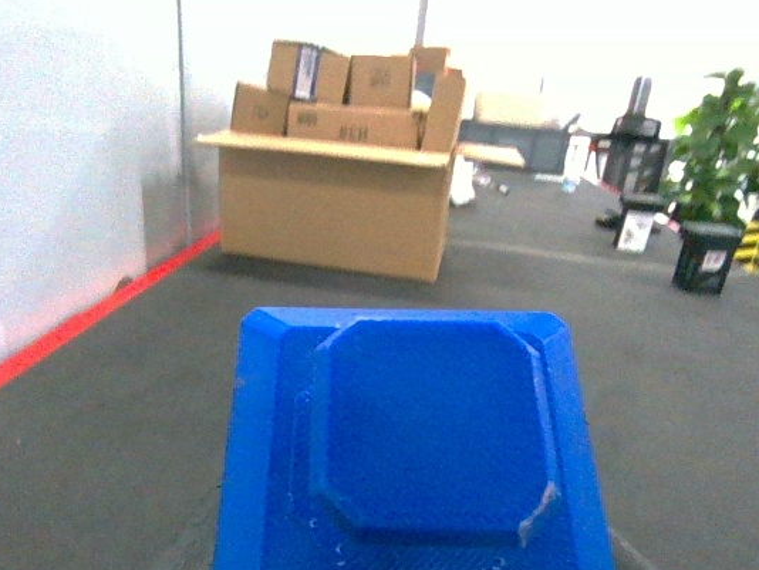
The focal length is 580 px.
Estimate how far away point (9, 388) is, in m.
0.69
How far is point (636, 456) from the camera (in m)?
0.66
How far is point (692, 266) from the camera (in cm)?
122.3
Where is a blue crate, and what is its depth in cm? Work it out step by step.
Position in the image: (411, 526)
Edge pixels: (223, 491), (597, 491)
Span in pixels = 597 - 223 = 374 px
Real span ≈ 4.3 cm
Depth = focal length * real span / span in pixels = 580 * 4.3 / 374 = 6.7 cm
